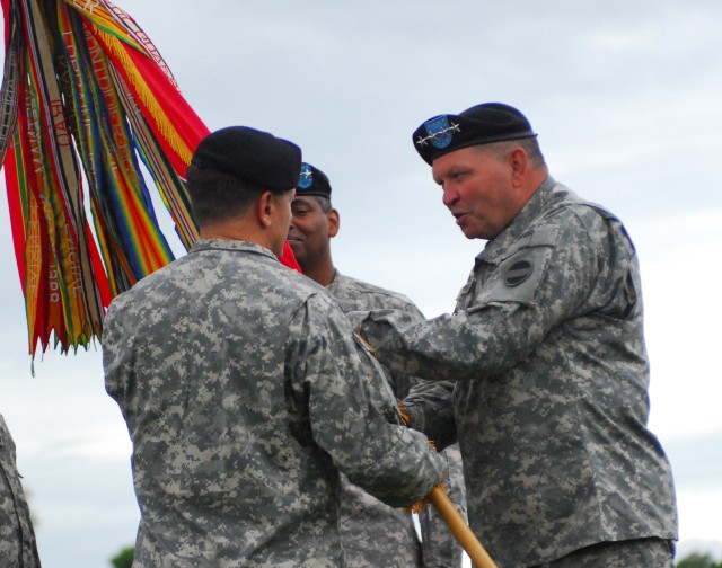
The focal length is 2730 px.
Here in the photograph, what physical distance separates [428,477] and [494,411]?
4.03ft

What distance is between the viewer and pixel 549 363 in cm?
930

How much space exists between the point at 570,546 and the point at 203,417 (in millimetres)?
1737

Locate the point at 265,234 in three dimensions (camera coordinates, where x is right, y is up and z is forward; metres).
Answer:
(-0.29, 0.15, 8.32)

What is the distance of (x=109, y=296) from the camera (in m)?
12.2

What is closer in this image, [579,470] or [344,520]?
[579,470]

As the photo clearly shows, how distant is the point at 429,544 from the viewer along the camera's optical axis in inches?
489

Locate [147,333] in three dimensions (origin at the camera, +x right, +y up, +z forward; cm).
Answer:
(-63, -14, 803)

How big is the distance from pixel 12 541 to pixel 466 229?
2.17 m

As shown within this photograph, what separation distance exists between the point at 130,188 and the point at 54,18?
0.81 meters

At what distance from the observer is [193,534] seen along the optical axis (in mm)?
7824

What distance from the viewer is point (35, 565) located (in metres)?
10.9

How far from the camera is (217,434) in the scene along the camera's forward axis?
7.85m

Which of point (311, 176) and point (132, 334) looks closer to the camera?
point (132, 334)

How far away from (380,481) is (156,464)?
66cm

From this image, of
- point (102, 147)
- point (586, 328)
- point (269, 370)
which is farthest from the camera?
point (102, 147)

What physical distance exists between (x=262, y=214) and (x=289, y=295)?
1.56 feet

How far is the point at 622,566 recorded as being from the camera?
8.99 metres

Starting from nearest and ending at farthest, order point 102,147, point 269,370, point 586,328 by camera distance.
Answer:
1. point 269,370
2. point 586,328
3. point 102,147

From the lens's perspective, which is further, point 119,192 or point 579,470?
point 119,192

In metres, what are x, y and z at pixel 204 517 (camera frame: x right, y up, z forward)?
(-0.45, -0.67, 7.84)

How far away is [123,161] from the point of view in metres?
12.0

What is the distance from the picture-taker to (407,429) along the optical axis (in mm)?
8214
